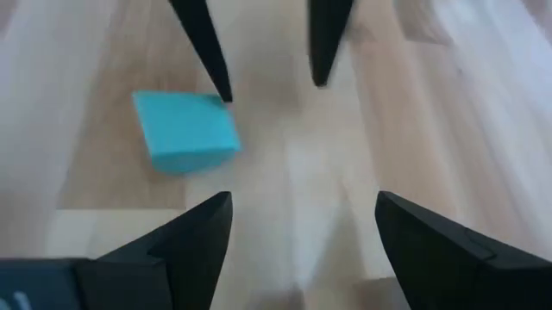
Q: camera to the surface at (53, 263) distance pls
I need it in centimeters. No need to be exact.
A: 3 cm
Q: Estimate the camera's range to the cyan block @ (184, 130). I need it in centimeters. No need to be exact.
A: 11 cm
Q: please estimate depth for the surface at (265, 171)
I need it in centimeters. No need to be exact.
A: 12 cm
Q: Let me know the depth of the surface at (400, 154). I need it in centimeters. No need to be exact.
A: 14 cm
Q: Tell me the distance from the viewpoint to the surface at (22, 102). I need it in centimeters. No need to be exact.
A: 12 cm
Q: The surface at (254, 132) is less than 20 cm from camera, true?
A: yes
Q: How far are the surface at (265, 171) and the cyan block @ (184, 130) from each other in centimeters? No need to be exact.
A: 4 cm
